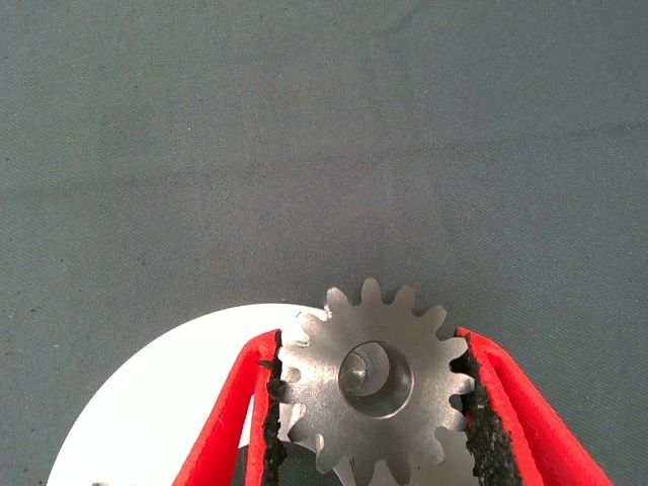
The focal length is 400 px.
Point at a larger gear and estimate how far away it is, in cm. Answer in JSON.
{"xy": [349, 412], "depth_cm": 7.7}
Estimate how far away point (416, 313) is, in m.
0.146
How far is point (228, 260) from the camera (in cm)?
14.4
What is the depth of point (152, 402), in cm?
12.5
